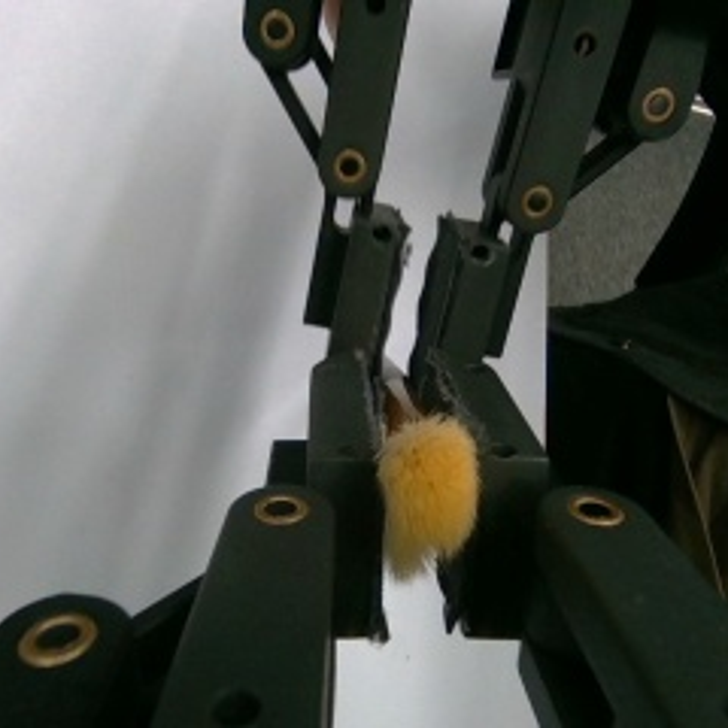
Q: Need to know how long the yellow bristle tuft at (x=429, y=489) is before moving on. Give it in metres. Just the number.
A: 0.015
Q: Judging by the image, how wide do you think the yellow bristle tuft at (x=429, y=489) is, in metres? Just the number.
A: 0.010
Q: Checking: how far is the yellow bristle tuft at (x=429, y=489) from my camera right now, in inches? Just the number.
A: 2.9
